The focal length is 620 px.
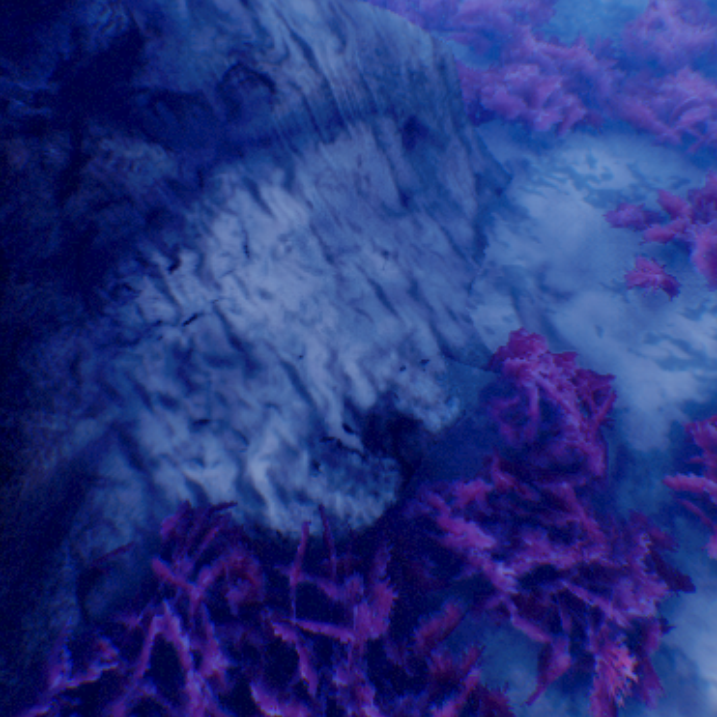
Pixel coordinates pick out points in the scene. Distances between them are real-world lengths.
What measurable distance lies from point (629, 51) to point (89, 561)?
27.7 ft

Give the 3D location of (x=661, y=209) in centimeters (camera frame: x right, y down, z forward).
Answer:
(322, -161, 645)

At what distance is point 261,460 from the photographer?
430cm

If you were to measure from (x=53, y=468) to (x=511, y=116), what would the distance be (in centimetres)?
602

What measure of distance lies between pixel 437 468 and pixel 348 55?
10.7 feet

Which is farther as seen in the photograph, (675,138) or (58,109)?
(675,138)

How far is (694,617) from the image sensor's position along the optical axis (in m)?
4.54

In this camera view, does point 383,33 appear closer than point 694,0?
Yes

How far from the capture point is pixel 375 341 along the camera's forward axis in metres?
4.85

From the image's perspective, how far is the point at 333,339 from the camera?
15.3ft

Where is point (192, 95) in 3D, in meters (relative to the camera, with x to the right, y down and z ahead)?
(-1.22, -1.94, 4.30)

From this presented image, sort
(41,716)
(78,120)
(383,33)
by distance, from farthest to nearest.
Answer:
(383,33)
(78,120)
(41,716)

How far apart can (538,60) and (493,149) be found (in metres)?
1.55

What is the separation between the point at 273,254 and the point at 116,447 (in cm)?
172

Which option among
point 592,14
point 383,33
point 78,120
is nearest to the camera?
point 78,120

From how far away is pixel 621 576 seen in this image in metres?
4.16

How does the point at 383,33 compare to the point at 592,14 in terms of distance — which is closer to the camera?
the point at 383,33

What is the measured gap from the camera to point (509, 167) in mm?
6926

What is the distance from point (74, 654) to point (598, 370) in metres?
4.32

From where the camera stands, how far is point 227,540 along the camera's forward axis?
4.11 meters

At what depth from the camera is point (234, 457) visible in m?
4.31

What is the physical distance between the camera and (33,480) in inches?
131

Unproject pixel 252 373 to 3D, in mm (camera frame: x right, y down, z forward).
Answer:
(-750, 80, 4399)
